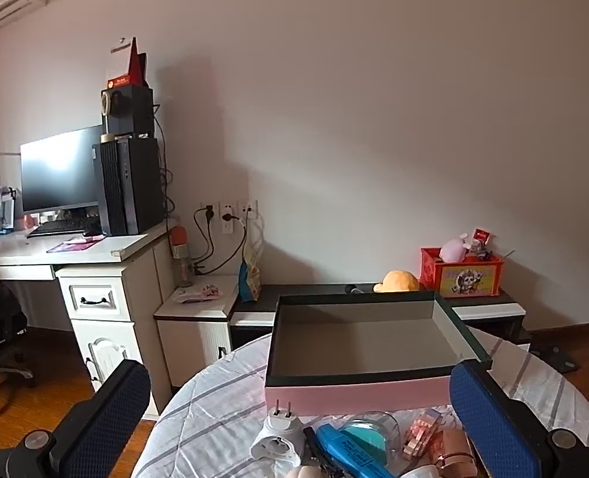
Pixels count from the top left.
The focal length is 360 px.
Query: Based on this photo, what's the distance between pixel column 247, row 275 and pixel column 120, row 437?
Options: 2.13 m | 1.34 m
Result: 1.34 m
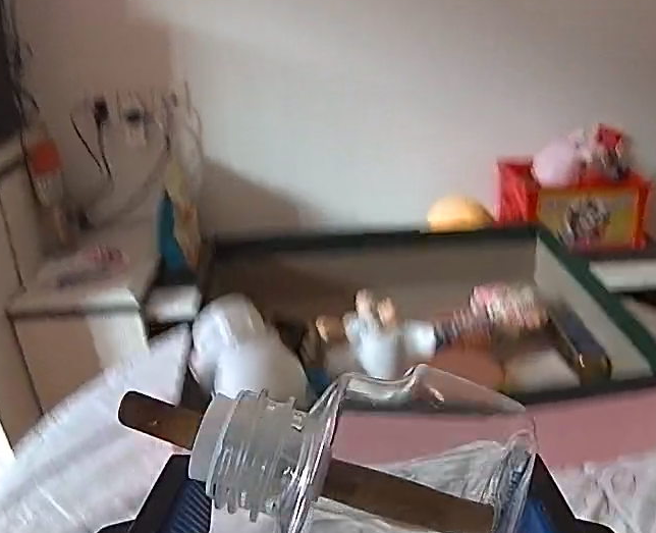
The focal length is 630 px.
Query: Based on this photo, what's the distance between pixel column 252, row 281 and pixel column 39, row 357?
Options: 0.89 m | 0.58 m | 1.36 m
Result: 0.89 m
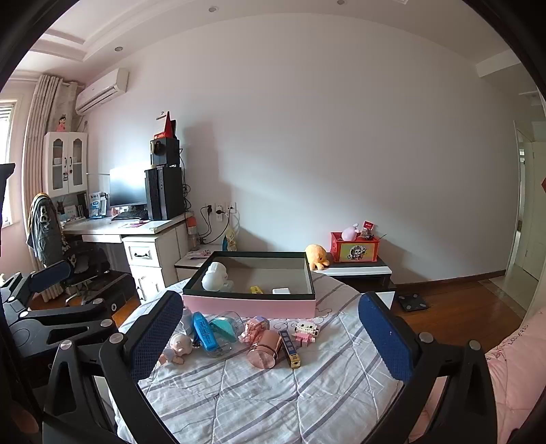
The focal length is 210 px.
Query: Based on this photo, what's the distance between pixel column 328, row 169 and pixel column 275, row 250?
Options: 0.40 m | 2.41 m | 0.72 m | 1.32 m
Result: 0.72 m
